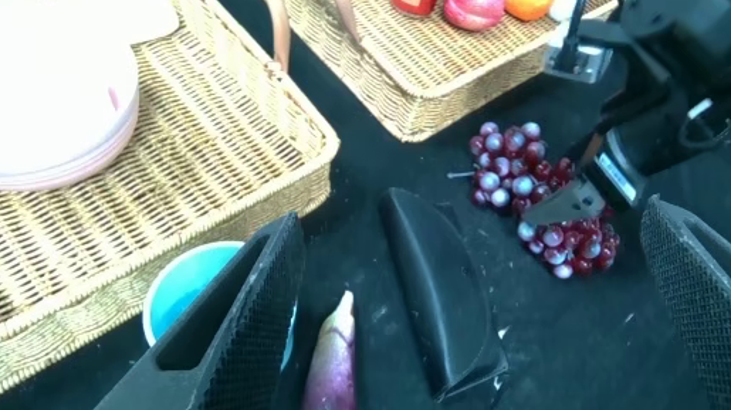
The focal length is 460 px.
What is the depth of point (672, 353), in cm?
43.5
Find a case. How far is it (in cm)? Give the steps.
Location: (437, 288)
Opposite edges: (417, 195), (471, 386)
Apparent span = sqrt((471 - 417)^2 + (386 - 195)^2) = 198 px
Real span ≈ 16.5 cm
Distance from the camera = focal length * real span / apparent span = 460 * 16.5 / 198 = 38.3 cm
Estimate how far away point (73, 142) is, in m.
0.33
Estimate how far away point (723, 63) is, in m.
0.26
